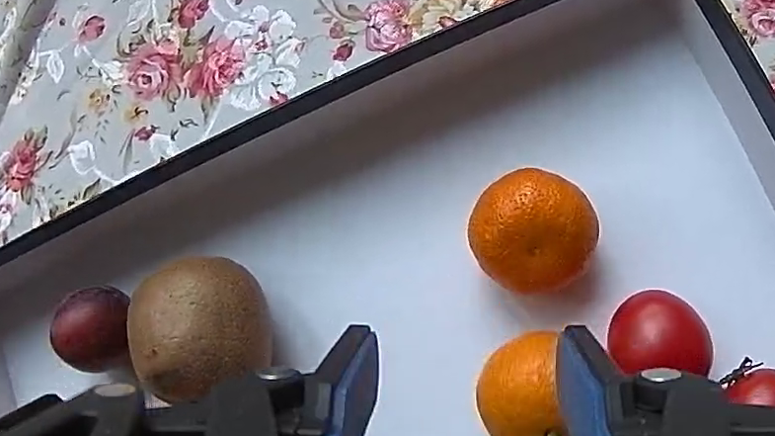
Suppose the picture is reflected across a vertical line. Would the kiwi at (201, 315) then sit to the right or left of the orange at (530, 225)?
Right.
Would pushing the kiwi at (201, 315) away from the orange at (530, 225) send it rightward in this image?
No.
